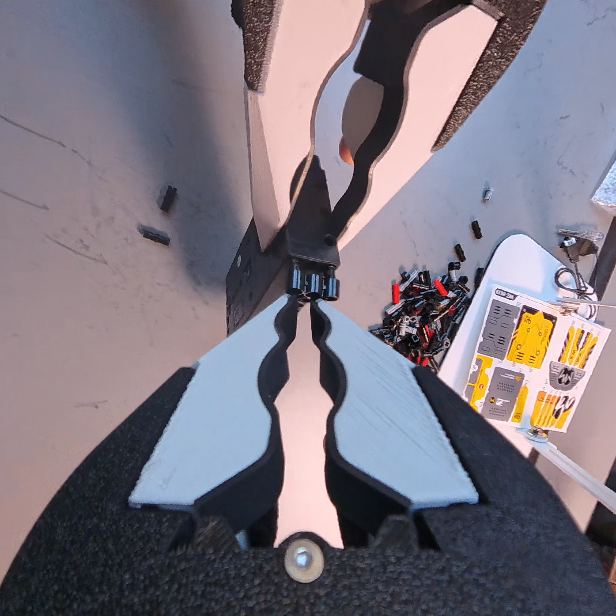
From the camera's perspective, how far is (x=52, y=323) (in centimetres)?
21.7

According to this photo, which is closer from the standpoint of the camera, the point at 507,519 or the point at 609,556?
the point at 507,519

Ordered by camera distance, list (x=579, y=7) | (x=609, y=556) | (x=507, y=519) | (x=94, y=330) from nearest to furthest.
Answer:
(x=507, y=519)
(x=94, y=330)
(x=579, y=7)
(x=609, y=556)

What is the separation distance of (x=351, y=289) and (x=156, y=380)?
6.30 inches

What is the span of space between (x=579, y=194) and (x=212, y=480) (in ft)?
1.43

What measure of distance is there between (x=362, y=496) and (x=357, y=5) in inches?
5.10

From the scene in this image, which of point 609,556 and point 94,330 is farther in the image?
point 609,556

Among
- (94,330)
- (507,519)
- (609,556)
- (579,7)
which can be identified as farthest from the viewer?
(609,556)

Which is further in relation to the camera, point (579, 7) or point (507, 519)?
point (579, 7)

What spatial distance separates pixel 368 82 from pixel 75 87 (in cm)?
16.6

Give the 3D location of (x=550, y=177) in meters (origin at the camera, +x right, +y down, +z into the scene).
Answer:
(0.227, -0.121, 0.345)

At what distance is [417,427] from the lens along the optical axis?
0.08 metres

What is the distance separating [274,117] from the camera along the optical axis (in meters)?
0.12

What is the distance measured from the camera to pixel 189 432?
7.4cm

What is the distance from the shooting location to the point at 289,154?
5.10 inches

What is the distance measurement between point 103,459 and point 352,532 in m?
0.30

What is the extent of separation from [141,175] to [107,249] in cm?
5.0

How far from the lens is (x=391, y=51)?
13.1 centimetres

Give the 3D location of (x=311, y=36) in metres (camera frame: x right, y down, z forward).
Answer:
(0.001, -0.078, 0.110)

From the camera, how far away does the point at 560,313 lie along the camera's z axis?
356 mm

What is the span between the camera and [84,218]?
21.7cm

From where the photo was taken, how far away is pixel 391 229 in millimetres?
293

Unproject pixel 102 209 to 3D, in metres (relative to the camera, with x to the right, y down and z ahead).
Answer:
(-0.125, -0.058, 0.220)
